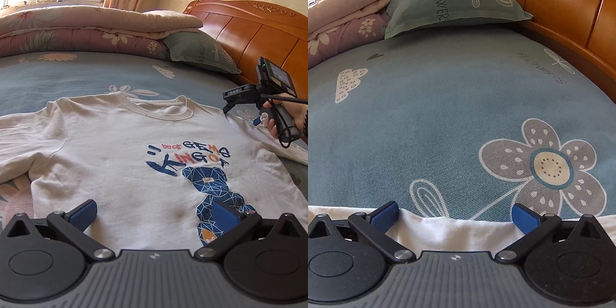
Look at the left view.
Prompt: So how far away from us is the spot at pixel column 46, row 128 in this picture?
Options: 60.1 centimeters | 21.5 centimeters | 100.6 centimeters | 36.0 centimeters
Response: 21.5 centimeters

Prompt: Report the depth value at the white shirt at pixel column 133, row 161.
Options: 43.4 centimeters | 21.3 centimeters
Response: 21.3 centimeters

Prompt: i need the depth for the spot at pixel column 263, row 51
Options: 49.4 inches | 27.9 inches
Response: 27.9 inches

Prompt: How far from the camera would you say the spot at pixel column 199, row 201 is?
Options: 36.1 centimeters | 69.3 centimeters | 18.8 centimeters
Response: 18.8 centimeters

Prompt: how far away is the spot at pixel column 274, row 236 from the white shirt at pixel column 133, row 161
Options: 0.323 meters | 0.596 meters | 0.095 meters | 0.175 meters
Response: 0.175 meters

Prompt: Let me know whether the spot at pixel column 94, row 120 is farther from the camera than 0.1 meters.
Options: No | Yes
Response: Yes

